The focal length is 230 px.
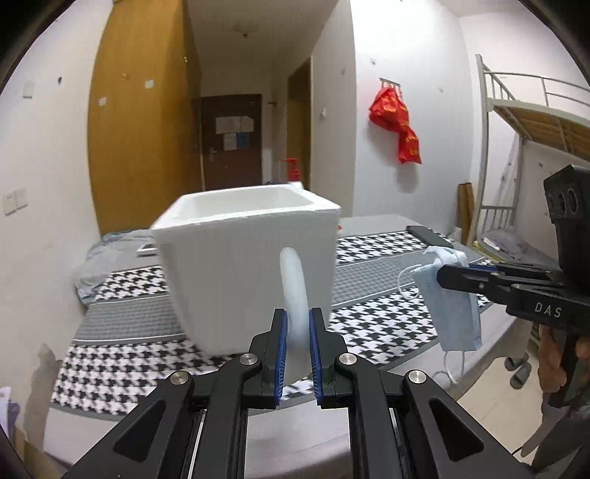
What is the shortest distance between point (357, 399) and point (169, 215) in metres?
0.221

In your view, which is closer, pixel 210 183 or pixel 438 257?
pixel 438 257

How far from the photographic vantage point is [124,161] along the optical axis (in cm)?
105.0

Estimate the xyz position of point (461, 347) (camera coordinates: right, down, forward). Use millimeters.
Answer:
(155, 85, 159)

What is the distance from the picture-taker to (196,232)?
0.568ft

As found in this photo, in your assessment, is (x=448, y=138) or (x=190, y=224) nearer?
(x=190, y=224)

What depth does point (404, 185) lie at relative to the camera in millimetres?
1650

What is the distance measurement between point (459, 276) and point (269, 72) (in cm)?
435.2

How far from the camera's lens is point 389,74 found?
119.6 centimetres

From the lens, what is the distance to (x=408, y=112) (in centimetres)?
127.5

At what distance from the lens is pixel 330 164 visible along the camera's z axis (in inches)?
70.57

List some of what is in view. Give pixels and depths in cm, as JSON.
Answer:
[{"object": "white foam box", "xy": [250, 258], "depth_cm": 19.9}, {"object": "mask", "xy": [453, 306], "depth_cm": 15.5}, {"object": "houndstooth table cloth", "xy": [129, 364], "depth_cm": 20.6}, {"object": "curved white foam strip", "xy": [292, 279], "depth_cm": 14.0}]

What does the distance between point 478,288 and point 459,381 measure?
0.153 meters

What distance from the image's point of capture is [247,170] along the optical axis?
3703 mm

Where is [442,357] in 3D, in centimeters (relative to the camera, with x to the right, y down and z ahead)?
(18.4, 12.7, 22.4)

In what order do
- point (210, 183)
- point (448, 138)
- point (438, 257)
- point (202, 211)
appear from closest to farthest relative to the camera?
1. point (438, 257)
2. point (202, 211)
3. point (448, 138)
4. point (210, 183)

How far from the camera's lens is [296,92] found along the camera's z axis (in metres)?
2.296

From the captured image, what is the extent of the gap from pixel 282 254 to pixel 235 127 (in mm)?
3957
